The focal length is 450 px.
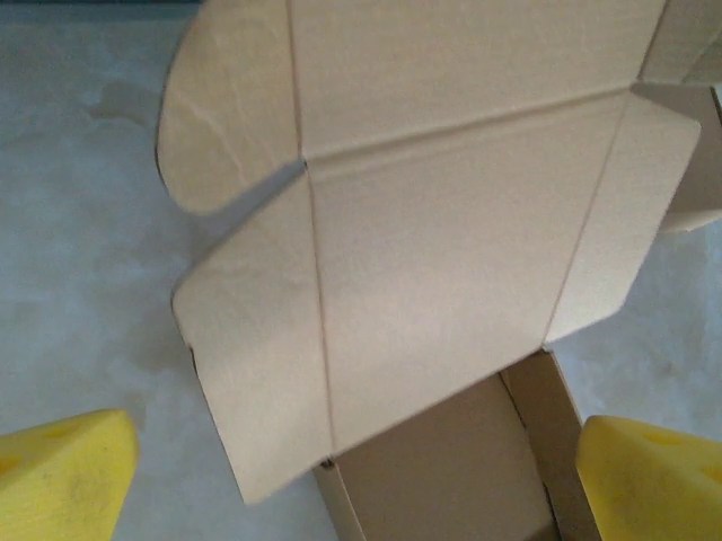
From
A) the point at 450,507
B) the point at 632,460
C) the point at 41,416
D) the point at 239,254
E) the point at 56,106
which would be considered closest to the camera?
the point at 632,460

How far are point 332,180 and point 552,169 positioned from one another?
0.099 meters

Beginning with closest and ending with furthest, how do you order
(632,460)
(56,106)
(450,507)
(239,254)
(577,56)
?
1. (632,460)
2. (239,254)
3. (577,56)
4. (56,106)
5. (450,507)

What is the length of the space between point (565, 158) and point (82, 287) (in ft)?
0.807

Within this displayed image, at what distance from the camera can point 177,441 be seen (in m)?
0.239

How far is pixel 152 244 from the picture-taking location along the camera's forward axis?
0.837ft

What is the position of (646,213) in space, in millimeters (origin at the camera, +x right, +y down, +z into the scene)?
(150, -31, 225)

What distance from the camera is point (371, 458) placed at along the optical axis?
0.272 m

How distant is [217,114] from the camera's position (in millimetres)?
96

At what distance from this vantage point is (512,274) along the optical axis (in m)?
0.201

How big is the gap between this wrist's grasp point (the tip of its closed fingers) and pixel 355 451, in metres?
0.191

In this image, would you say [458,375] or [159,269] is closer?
[458,375]

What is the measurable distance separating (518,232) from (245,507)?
0.203 metres

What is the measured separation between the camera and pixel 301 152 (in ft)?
0.388

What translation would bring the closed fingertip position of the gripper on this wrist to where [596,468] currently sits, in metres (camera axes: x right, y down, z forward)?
(0.048, 0.005, -0.006)

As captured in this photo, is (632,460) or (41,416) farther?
(41,416)

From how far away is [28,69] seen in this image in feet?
0.826

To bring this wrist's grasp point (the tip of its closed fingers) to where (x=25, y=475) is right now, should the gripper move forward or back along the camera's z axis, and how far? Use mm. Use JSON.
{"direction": "back", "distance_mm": 28}

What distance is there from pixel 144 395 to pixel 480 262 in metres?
0.187

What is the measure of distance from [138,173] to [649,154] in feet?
0.881

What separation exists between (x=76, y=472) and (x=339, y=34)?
0.108m

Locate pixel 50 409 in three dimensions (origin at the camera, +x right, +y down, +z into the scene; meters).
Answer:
(-0.154, 0.069, 0.223)

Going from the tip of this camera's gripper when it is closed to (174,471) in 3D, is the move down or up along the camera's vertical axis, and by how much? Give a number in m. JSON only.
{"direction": "down", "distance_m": 0.071}

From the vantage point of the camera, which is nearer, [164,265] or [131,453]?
[131,453]

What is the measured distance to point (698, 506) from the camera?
6.3 centimetres

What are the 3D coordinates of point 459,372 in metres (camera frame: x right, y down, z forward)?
(0.053, 0.050, 0.224)

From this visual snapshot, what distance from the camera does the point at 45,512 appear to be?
6.9 centimetres
